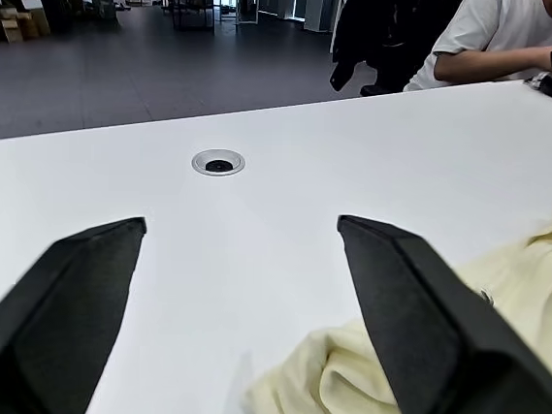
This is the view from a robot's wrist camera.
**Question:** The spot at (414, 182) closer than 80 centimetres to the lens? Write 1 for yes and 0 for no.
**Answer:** 1

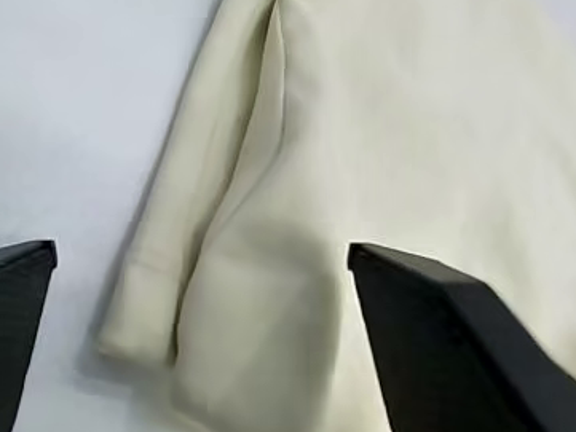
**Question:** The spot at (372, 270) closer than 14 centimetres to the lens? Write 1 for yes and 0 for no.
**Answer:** 1

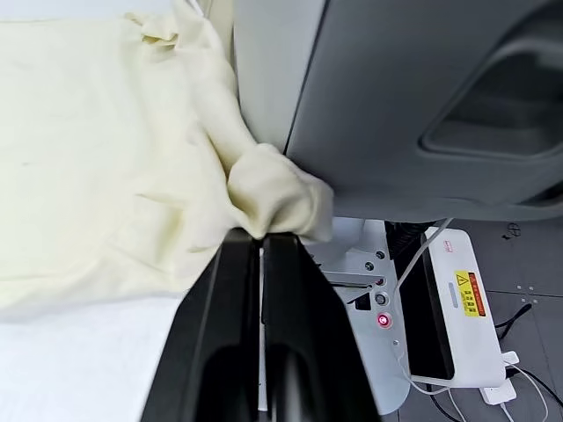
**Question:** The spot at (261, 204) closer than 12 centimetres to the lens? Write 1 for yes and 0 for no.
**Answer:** 1

